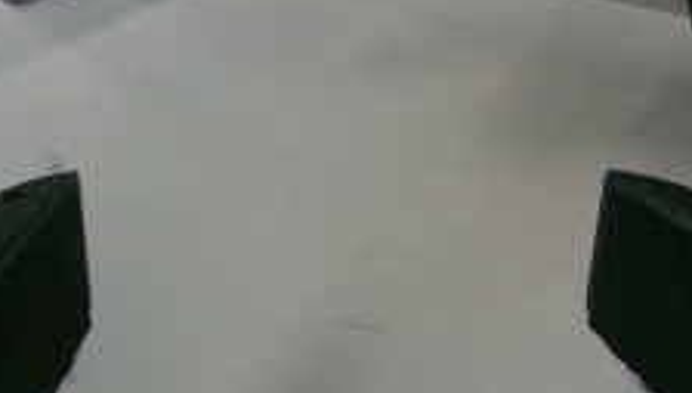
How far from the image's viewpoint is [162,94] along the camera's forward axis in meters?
0.231

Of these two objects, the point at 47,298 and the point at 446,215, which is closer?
the point at 47,298

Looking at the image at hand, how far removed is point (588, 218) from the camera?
23.0 centimetres

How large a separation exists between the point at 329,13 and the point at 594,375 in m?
0.176

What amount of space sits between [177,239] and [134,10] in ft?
0.392

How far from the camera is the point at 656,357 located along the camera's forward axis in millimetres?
91

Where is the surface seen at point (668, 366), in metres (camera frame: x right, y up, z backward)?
(0.041, -0.021, -0.090)

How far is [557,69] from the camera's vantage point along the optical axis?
0.288 meters

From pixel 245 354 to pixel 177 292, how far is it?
26 millimetres

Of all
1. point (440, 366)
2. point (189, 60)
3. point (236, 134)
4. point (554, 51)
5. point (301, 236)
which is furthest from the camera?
point (554, 51)

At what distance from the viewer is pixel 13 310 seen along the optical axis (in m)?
0.072

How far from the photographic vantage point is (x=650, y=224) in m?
0.090

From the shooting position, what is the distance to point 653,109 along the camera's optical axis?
0.281m

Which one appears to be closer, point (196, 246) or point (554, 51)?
point (196, 246)

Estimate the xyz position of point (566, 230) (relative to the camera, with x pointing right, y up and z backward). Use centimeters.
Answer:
(7.1, -1.1, -22.4)

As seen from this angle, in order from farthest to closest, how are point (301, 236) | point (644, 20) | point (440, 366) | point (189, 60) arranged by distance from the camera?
point (644, 20) > point (189, 60) > point (301, 236) > point (440, 366)

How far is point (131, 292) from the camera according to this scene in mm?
176

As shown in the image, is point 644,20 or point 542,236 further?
point 644,20

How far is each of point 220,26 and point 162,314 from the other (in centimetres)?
13.5

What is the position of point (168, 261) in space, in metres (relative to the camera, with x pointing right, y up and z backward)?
(-0.050, -0.018, -0.185)

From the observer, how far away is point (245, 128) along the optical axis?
0.228m

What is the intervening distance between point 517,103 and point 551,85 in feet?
0.076

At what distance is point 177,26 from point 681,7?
0.184 meters
